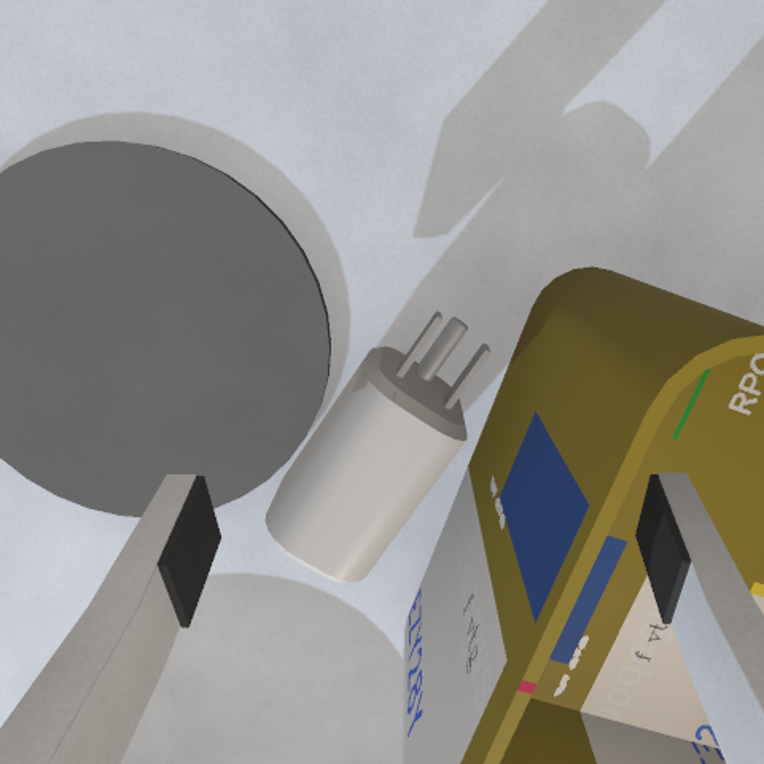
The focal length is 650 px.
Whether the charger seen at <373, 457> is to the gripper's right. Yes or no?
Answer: No
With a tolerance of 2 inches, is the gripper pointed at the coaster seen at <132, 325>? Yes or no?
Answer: No
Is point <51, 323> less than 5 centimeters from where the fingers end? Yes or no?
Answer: No
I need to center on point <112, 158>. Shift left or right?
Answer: Confirmed: left.
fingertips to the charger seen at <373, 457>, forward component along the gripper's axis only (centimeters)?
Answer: 0.7 centimeters along the approach axis.
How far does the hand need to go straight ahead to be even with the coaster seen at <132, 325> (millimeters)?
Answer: Around 43 millimeters to go.
